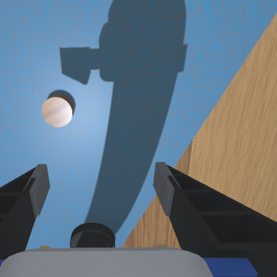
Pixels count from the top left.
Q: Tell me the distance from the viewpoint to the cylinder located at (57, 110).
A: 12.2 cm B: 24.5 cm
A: B: 24.5 cm
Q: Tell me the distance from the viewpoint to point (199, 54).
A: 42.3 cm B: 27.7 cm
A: B: 27.7 cm
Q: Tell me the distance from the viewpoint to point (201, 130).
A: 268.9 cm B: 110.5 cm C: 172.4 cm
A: B: 110.5 cm
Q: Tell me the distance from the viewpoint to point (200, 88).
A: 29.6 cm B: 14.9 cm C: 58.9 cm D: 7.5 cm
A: A: 29.6 cm
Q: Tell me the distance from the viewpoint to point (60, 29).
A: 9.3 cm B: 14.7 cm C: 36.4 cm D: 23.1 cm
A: D: 23.1 cm
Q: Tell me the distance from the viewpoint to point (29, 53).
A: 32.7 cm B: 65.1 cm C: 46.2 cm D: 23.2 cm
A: D: 23.2 cm
